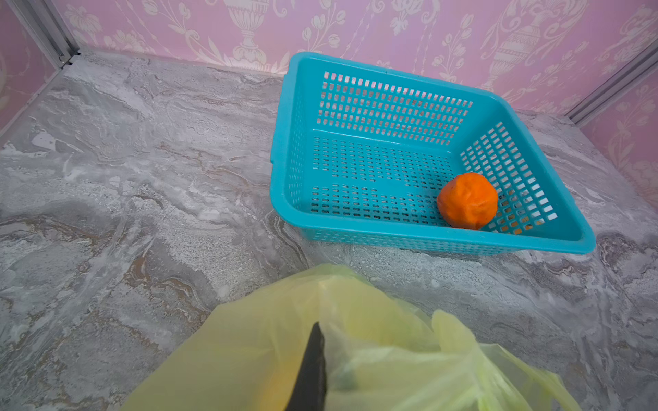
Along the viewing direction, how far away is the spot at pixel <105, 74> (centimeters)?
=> about 37.7 centimeters
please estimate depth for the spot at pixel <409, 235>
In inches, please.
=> about 8.3 inches
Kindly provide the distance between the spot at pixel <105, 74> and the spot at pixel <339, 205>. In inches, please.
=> about 17.0 inches
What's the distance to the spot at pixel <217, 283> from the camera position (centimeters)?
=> about 25.2 centimeters
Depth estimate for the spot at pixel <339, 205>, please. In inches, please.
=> about 13.1 inches
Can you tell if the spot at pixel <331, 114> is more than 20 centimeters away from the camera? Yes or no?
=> yes
